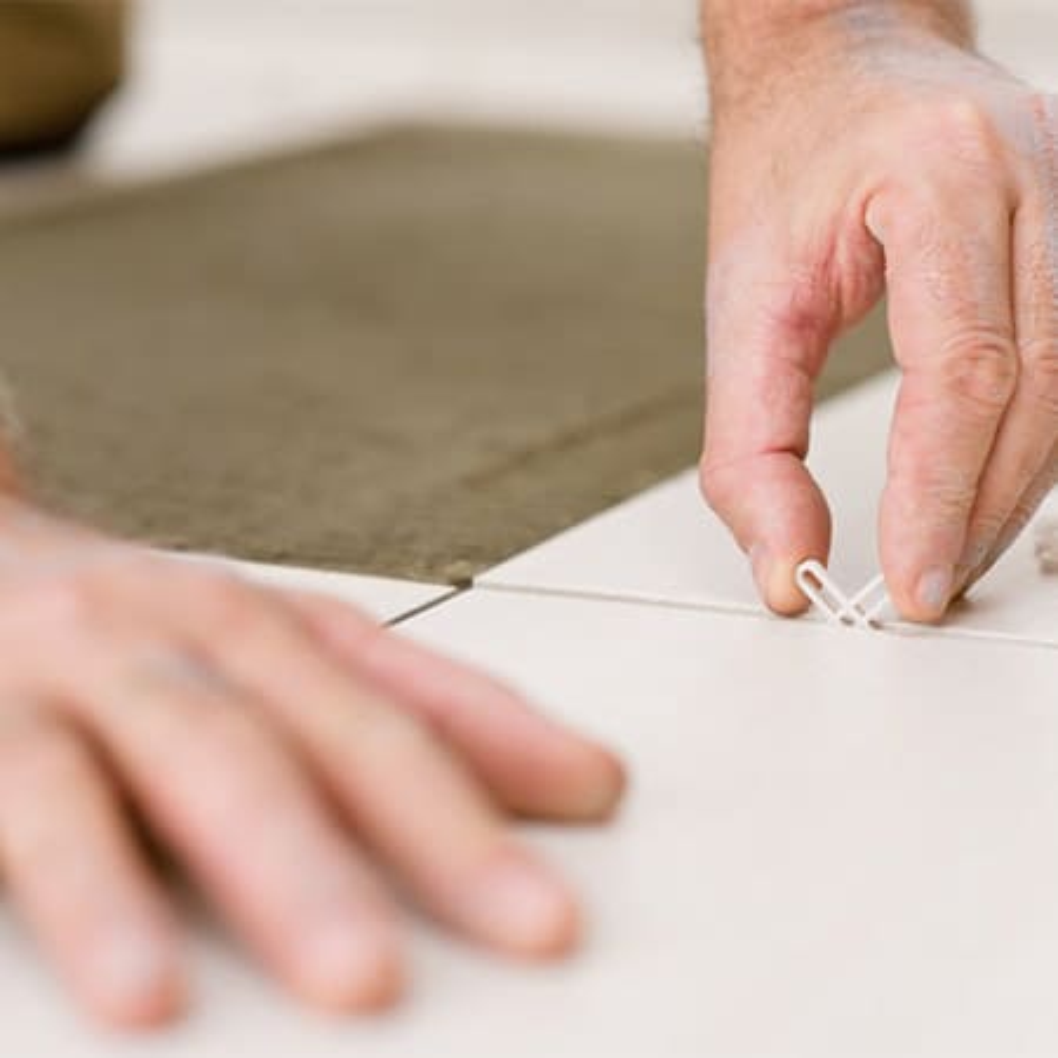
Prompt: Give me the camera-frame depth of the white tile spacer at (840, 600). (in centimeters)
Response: 70.3 cm.

